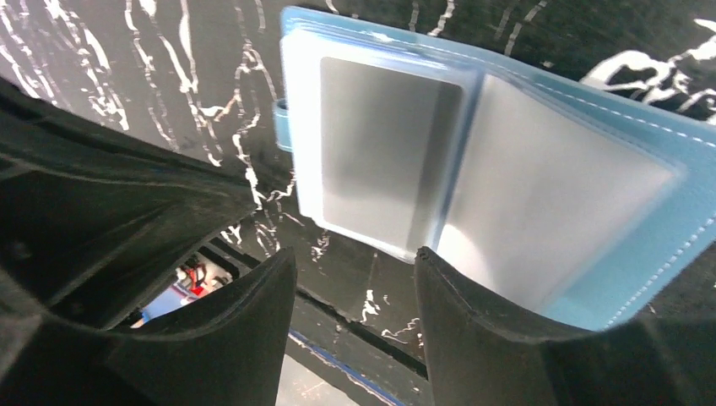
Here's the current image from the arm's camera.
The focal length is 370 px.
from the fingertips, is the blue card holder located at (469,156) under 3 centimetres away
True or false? false
